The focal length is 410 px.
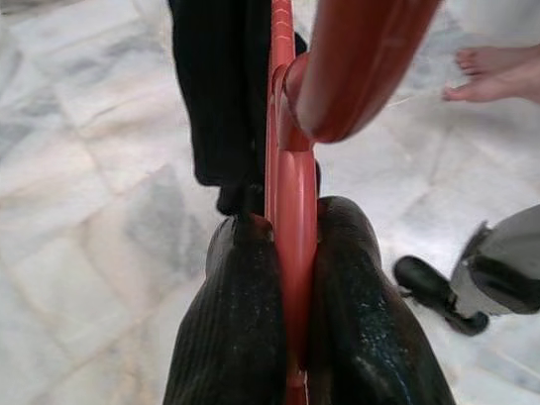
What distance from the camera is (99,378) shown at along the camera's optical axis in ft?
2.451

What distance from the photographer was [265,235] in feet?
0.252

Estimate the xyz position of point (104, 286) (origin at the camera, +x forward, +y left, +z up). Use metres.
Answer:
(0.799, 0.335, -0.171)

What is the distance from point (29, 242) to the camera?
0.831 m

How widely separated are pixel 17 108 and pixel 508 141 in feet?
3.684

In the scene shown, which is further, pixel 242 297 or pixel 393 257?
pixel 393 257

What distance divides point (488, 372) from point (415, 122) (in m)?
0.526

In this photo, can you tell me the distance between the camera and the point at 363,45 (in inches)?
2.05

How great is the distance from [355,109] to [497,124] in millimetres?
993

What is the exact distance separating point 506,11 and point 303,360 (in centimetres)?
120.0

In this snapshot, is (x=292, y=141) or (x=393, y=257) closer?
(x=292, y=141)

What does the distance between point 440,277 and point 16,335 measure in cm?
83.7

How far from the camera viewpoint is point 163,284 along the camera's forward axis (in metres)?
0.799

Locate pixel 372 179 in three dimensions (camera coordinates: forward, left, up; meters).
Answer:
(0.861, -0.219, 0.049)

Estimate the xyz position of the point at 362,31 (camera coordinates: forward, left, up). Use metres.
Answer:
(0.051, -0.012, 0.022)

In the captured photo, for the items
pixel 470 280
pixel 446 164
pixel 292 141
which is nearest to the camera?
pixel 292 141

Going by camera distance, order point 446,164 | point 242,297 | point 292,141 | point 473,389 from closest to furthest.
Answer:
1. point 242,297
2. point 292,141
3. point 473,389
4. point 446,164

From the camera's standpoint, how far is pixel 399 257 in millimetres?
804

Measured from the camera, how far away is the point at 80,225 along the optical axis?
2.746 feet

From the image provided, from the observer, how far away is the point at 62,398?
2.428ft

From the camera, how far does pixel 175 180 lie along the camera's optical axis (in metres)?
0.862

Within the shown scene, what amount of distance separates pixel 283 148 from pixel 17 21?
1.190 metres
